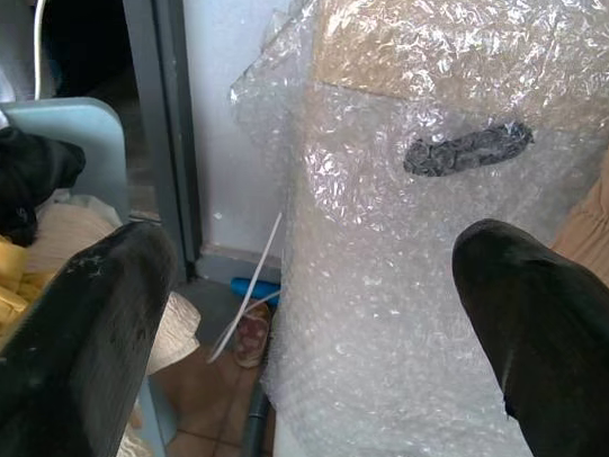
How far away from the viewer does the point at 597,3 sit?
0.595ft

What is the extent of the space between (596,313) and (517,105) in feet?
0.481

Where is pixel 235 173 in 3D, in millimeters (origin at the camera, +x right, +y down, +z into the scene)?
(-141, -113, 931)

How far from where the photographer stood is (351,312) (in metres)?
0.269

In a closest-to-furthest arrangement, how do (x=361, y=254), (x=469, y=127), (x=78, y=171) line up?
(x=469, y=127), (x=361, y=254), (x=78, y=171)

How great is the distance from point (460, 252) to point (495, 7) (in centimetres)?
12.7

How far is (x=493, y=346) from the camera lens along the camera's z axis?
8.6 cm

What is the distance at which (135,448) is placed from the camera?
0.326m

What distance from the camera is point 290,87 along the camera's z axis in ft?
0.730

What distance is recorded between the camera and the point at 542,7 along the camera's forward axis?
0.594 feet

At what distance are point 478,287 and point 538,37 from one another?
139mm

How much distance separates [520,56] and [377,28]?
58 millimetres

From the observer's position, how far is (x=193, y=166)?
924mm

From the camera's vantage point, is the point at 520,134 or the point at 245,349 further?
the point at 245,349

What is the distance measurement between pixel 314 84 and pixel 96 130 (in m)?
0.322

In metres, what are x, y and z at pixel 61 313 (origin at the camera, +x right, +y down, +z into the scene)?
(-0.033, 0.012, 0.061)

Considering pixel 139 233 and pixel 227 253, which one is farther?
pixel 227 253

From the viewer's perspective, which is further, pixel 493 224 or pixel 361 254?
pixel 361 254

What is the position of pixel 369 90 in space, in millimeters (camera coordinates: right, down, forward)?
(29, -61, 200)

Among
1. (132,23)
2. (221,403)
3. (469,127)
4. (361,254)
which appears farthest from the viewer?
(221,403)

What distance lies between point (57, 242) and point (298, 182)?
20.0cm

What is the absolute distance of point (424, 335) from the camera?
256 millimetres

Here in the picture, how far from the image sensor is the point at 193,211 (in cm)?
96.2
